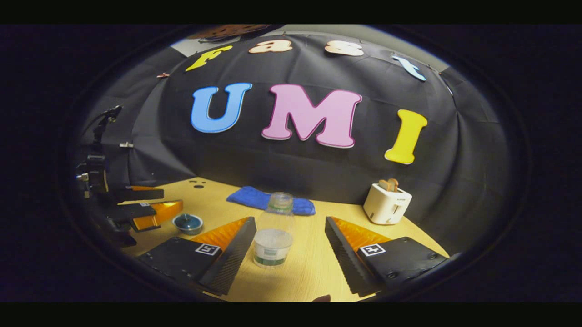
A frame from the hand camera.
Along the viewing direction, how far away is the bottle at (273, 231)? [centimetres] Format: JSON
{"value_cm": 23.4}
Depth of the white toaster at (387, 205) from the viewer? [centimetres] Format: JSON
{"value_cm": 51.8}
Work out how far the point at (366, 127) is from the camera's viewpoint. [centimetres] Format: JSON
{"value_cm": 60.8}
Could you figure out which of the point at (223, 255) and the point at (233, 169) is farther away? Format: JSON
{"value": "point at (233, 169)"}
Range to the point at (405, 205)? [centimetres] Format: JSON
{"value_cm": 50.4}
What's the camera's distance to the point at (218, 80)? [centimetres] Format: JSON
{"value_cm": 60.3}
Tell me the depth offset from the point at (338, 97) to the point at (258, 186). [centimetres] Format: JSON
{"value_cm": 19.7}
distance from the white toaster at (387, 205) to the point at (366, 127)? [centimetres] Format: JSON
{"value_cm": 41.2}
